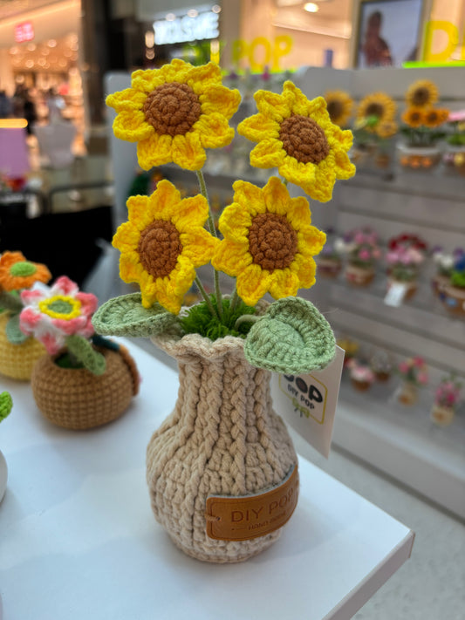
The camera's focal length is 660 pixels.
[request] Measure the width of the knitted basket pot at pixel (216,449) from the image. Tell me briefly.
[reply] Close to 8cm.
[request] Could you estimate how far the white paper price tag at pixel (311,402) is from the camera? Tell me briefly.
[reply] Looks like 37cm.
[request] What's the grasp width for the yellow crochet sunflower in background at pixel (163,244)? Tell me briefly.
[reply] Looks like 6cm.
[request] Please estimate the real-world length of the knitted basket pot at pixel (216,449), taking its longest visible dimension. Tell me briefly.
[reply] I'd guess 12cm.
